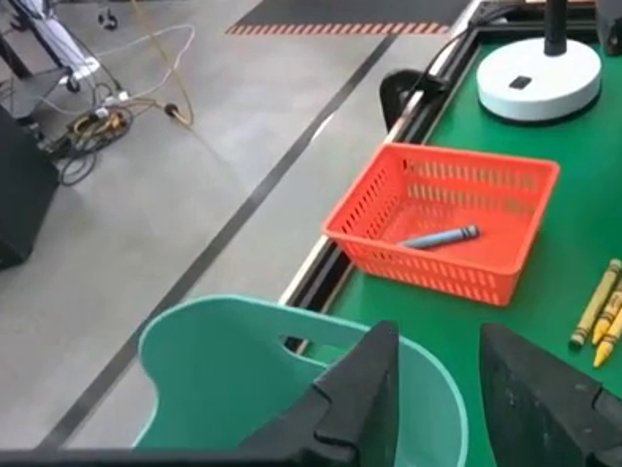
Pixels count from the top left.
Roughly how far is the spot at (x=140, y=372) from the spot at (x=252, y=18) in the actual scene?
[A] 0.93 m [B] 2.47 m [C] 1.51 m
B
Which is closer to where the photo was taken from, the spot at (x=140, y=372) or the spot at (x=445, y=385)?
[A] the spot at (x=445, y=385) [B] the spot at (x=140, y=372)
A
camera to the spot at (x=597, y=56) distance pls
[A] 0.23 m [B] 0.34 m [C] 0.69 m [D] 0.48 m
D
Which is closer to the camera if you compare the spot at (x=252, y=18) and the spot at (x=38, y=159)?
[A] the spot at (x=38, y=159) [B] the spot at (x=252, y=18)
A
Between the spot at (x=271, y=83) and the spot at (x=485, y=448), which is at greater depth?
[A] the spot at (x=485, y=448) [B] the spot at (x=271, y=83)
B
